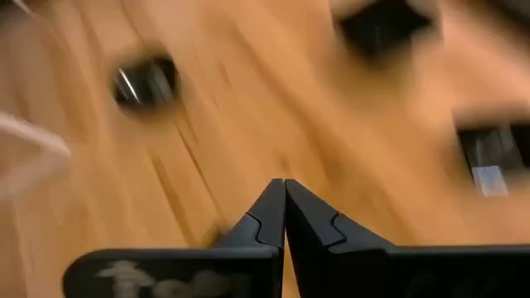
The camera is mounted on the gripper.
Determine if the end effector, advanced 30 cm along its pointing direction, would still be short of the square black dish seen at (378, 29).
No
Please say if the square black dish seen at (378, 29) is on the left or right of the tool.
Right
